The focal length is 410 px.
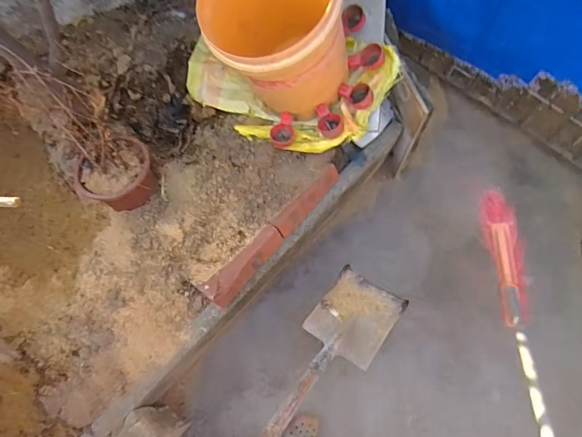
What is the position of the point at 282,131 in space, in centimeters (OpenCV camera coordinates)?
(-2.3, -23.3, 110.3)

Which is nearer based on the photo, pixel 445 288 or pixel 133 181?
pixel 133 181

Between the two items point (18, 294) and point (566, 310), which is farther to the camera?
point (566, 310)

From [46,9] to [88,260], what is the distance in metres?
0.56

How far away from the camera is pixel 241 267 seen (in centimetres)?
100.4

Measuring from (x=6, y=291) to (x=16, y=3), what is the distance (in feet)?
2.70

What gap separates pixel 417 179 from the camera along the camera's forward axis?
1434 millimetres

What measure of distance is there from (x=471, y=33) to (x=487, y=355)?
0.99 m

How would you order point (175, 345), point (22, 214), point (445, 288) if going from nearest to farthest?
point (175, 345)
point (22, 214)
point (445, 288)

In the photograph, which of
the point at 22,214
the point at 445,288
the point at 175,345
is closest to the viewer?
the point at 175,345

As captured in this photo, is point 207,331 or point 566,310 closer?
point 207,331

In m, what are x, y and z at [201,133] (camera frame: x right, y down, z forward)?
(-0.262, -0.248, 1.207)

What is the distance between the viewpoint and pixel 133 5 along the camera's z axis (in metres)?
1.33

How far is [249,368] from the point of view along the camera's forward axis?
4.029 ft

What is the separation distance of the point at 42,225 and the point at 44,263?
117mm

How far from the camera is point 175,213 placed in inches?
41.65

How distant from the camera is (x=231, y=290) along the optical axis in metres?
1.00

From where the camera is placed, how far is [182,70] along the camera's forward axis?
1244 millimetres

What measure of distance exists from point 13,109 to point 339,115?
0.94 metres

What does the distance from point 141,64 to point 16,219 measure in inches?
22.53

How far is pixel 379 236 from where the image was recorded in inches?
54.24

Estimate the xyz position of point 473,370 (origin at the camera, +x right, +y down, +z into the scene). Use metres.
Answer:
(0.537, 0.450, 1.218)

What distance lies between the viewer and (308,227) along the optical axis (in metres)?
1.13
